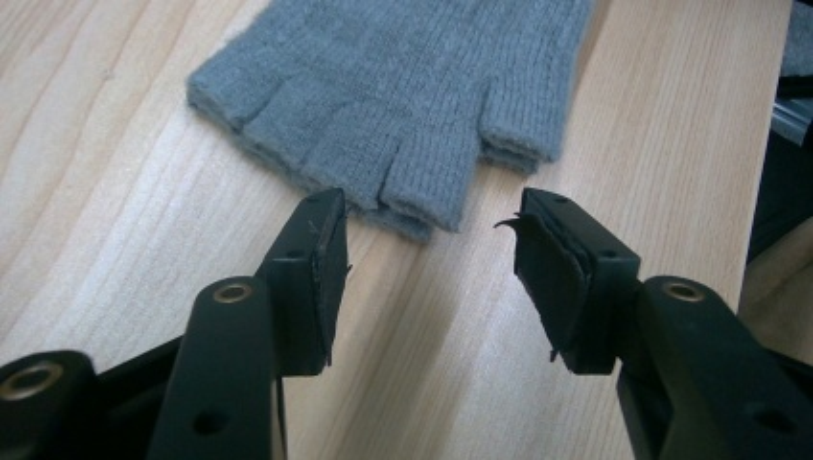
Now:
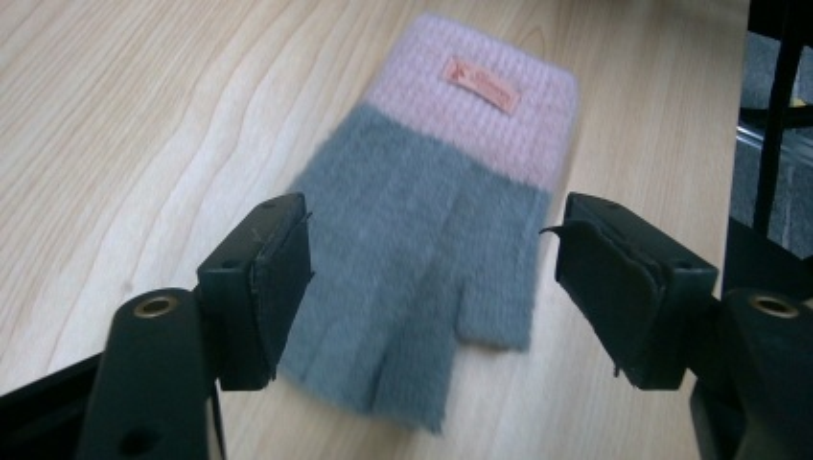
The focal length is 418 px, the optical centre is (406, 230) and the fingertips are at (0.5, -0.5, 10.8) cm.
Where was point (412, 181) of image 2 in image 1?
out of view
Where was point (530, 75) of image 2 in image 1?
out of view
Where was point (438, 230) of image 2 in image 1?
[464, 19]
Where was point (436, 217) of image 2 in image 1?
[463, 3]
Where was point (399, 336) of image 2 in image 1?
[414, 125]
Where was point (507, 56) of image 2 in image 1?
out of view
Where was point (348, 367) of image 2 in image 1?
[356, 152]
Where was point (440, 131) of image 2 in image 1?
out of view
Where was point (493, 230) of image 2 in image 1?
[525, 35]
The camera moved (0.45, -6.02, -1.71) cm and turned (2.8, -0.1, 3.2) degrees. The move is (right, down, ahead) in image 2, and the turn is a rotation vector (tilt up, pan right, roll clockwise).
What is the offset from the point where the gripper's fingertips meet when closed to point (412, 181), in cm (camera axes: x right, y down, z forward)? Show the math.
Match in image 1: out of view, so can't triangulate
Depth by eye ≈ 16.0 cm
Right of the camera = (x − centre x) × depth ÷ focal length = (412 − 406) × 16.0 ÷ 418 = 0.2 cm
Down from the camera = (y − centre y) × depth ÷ focal length = (181 − 230) × 16.0 ÷ 418 = -1.9 cm
From the fingertips = (right, down, depth) − fingertips = (0.2, -1.9, 16.0) − (0.5, -0.5, 10.8) = (-0.3, -1.4, 5.2) cm
Is that point where the fingertips would close? no
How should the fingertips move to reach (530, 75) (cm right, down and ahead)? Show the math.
Match in image 1: out of view, so can't triangulate
Depth by eye ≈ 16.7 cm
Right of the camera = (x − centre x) × depth ÷ focal length = (530 − 406) × 16.7 ÷ 418 = 5.0 cm
Down from the camera = (y − centre y) × depth ÷ focal length = (75 − 230) × 16.7 ÷ 418 = -6.2 cm
From the fingertips = (right, down, depth) − fingertips = (5.0, -6.2, 16.7) − (0.5, -0.5, 10.8) = (4.5, -5.7, 5.9) cm
Is that point where the fingertips would close? no
